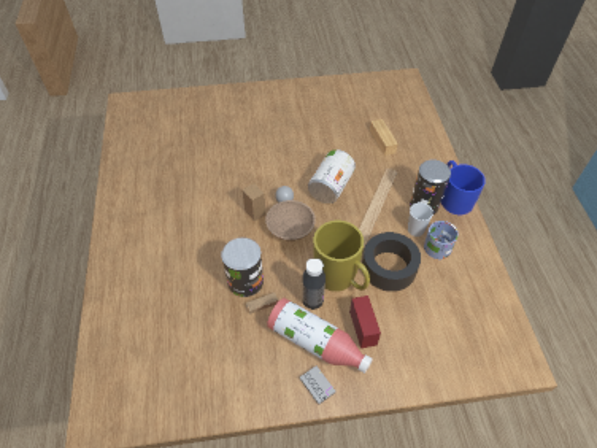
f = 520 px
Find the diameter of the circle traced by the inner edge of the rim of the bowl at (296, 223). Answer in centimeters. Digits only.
9.8
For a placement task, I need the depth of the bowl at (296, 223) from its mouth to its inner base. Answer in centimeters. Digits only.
2.9
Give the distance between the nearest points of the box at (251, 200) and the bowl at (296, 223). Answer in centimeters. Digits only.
1.4
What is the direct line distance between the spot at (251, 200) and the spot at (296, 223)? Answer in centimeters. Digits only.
11.6
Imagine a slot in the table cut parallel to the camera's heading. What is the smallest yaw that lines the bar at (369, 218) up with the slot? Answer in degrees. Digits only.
24
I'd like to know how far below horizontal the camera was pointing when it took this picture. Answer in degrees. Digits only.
53
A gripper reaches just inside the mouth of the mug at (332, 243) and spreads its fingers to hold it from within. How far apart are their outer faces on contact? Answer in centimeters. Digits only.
8.5
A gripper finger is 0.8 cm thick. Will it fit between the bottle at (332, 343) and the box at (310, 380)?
yes
